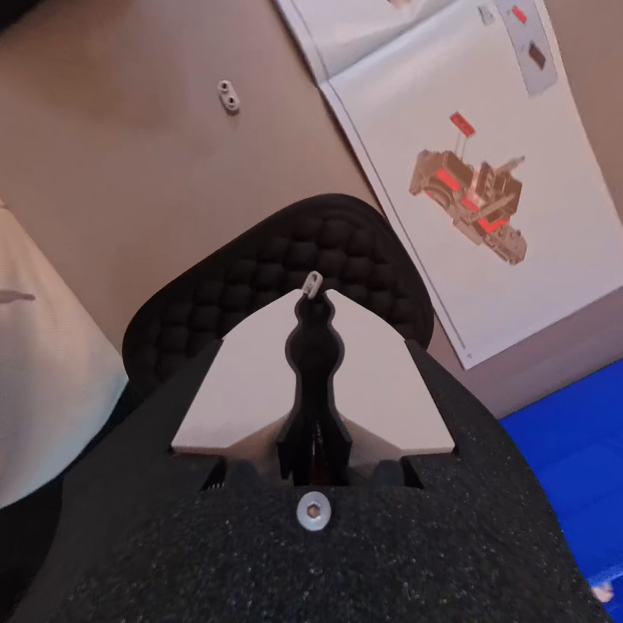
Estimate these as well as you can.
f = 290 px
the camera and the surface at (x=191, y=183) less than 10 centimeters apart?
No.
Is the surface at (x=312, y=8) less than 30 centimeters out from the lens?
Yes.
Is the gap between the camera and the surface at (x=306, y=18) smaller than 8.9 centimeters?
No.
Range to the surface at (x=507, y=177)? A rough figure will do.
Approximately 17 centimeters.
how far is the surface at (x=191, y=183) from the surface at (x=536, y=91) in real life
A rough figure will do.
Approximately 21 centimeters.
